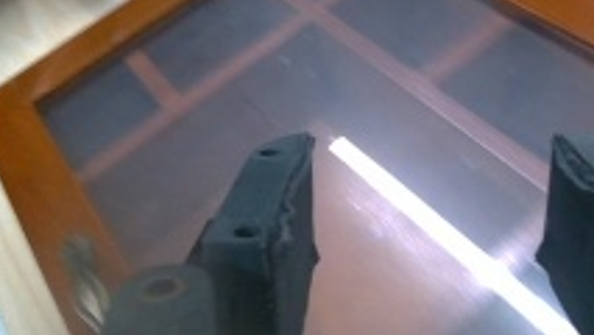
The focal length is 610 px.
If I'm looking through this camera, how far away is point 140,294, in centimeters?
I'd estimate 7.2 cm.
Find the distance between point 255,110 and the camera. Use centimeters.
It's about 28.9 cm away.
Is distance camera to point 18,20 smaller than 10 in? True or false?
False
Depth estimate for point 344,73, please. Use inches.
Roughly 11.2 in from the viewpoint.
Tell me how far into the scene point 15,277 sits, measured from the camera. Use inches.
It's roughly 11.3 in from the lens.
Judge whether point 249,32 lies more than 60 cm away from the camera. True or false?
False
